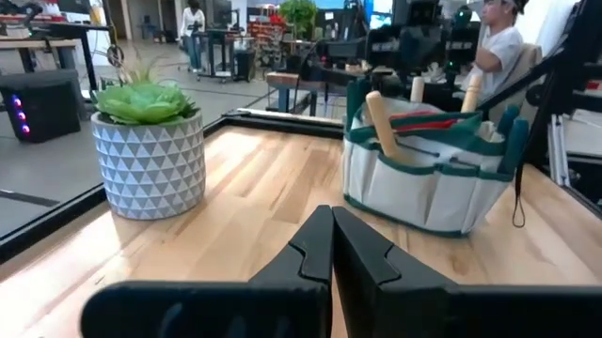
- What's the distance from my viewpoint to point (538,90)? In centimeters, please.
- 65 centimeters
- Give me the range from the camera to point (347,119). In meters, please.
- 0.44 meters
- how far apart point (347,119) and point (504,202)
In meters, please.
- 0.29 meters
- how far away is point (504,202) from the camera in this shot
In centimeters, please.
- 48 centimeters
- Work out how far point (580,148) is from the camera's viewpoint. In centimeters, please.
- 69 centimeters
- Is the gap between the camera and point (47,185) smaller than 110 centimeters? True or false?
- False
